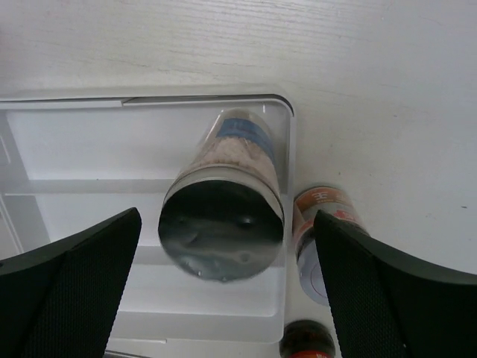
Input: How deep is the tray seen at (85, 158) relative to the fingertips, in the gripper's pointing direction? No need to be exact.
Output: 5 in.
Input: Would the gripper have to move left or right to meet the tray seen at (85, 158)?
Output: Left.
